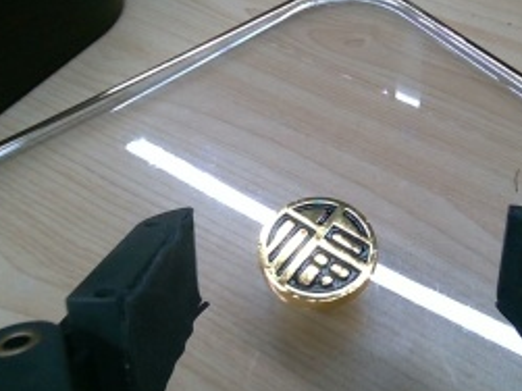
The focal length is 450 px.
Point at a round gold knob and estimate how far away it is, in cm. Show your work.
Position in the image: (319, 248)
Opposite edges: (261, 250), (375, 250)
Size in the image = 375 - 261 = 114 px
Real size: about 3.1 cm
Depth = focal length * real size / size in the image = 450 * 3.1 / 114 = 12.2 cm
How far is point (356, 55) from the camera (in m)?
0.21
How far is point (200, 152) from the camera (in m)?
0.18
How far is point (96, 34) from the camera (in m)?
0.22
